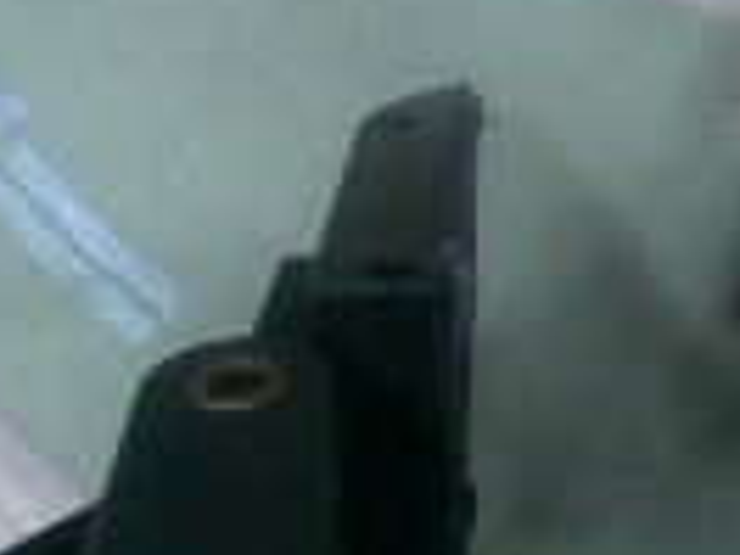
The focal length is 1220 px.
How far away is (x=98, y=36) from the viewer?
120 mm

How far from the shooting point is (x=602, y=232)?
100mm

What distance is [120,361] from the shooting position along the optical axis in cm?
10.7

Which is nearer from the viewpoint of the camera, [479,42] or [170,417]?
[170,417]

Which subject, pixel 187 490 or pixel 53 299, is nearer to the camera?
pixel 187 490

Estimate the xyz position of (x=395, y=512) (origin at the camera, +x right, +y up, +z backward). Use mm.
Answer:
(2, -13, -73)

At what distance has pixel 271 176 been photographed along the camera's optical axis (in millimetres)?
111

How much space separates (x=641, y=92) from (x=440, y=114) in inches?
0.88

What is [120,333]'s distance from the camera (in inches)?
4.25

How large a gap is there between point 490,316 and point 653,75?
2.7 cm

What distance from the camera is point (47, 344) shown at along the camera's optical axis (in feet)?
0.367

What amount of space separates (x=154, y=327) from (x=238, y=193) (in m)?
0.014

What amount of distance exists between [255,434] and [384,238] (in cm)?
1.7

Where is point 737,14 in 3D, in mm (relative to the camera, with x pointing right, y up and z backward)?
(39, 28, -123)

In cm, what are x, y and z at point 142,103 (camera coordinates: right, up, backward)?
(-2.1, 1.7, -11.6)

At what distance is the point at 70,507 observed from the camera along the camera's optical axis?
110 millimetres

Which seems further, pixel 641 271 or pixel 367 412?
pixel 641 271

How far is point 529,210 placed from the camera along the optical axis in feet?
0.337

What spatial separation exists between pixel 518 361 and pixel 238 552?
0.153ft

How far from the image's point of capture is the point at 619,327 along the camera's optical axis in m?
0.098
